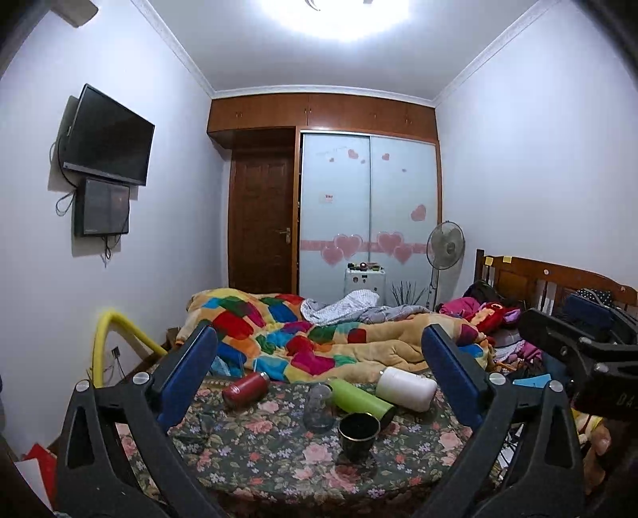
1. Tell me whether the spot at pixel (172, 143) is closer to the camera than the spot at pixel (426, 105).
yes
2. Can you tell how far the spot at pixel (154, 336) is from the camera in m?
It's roughly 1.46 m from the lens.
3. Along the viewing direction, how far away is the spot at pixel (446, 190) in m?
The depth is 2.23 m.
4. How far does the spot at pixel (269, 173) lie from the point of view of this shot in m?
Roughly 2.90 m.
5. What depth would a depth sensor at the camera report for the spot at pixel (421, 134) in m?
That's 2.27 m.
